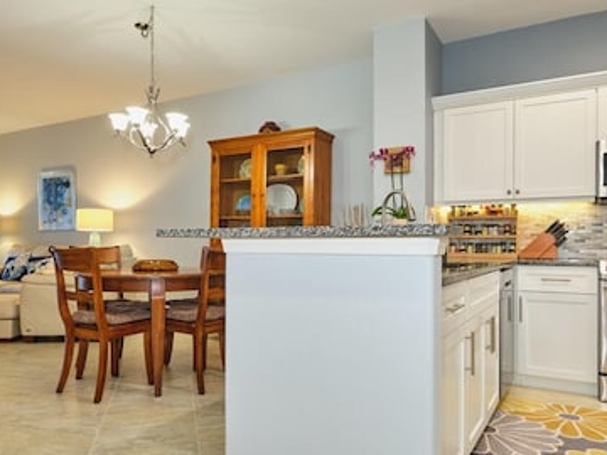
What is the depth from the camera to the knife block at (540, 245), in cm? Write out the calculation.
Opposite edges: (519, 251), (556, 250)
Real size parallel to the image plane ≈ 27.1 cm
Size in pixels = √((556 − 519)² + (251 − 250)²) = 37 px
Focal length ≈ 490 px
Depth = focal length × real size / size in pixels = 490 × 27.1 / 37 = 358.9 cm
